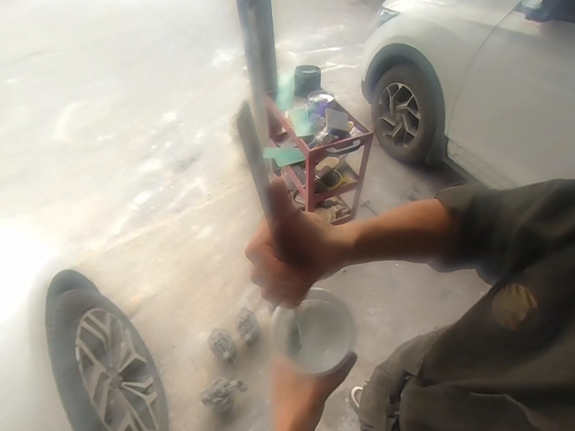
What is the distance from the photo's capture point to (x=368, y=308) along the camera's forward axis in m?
1.45

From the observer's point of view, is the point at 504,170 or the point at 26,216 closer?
the point at 504,170

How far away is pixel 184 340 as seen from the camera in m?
1.38

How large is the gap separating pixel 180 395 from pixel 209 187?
1.33 metres

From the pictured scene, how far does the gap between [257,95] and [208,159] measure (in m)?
0.98

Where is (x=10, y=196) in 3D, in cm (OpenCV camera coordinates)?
(-194.1, -13.4, 191.6)

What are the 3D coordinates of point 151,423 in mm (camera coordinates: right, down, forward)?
(-505, 772, 1017)

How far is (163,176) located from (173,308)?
1.19 metres

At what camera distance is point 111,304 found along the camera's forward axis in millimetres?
1184

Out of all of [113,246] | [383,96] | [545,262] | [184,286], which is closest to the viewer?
[545,262]

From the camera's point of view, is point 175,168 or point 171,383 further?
point 175,168

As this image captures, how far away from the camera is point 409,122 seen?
1870 millimetres

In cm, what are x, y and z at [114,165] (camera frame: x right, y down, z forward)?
(-136.9, -39.3, 216.3)

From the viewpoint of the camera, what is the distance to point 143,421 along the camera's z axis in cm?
96.7

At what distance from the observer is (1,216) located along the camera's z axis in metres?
1.74

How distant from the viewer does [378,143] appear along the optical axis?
2.12 m

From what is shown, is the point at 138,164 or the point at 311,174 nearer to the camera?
the point at 311,174

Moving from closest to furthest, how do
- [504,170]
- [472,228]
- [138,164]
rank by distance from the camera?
1. [472,228]
2. [504,170]
3. [138,164]

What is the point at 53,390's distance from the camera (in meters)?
0.61

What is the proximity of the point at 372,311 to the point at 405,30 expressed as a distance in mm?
1725

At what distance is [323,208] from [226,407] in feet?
3.71

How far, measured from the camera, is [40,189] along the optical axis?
1.96m

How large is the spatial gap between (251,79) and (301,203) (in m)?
0.79
